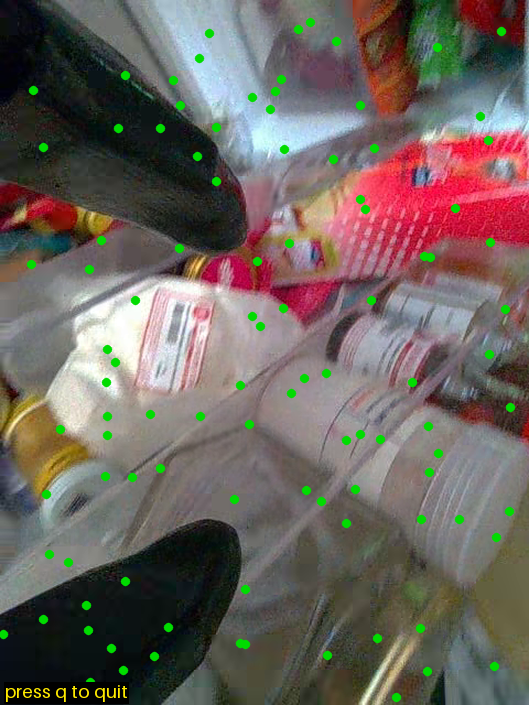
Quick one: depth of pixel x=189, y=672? roughly 7.0 centimetres
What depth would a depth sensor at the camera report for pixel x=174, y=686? roughly 6.7 centimetres
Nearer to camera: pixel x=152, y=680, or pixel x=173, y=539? pixel x=152, y=680
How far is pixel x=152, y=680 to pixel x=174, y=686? roughly 0.7 centimetres
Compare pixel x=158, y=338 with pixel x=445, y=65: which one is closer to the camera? pixel x=158, y=338
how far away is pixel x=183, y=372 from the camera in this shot roughly 27.1 centimetres
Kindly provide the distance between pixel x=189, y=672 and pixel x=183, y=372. roughly 20.8 centimetres
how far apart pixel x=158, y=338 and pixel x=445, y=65 roughly 49.1 centimetres
